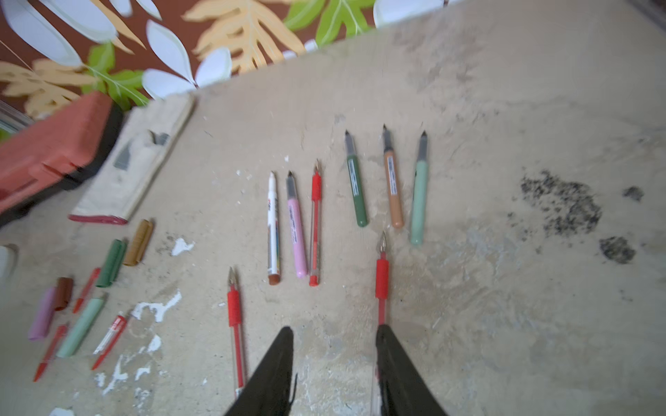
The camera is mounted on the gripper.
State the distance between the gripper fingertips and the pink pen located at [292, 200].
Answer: 175 millimeters
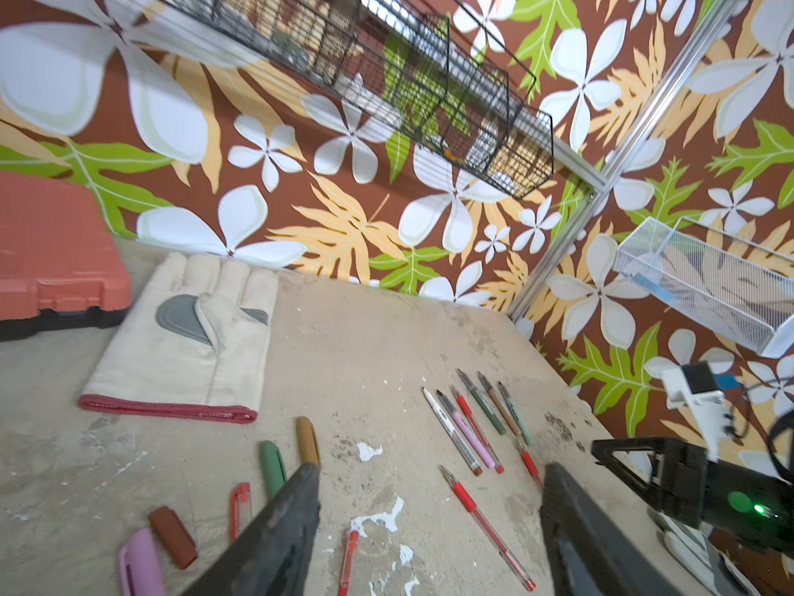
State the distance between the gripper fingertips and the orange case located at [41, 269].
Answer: 373 millimeters
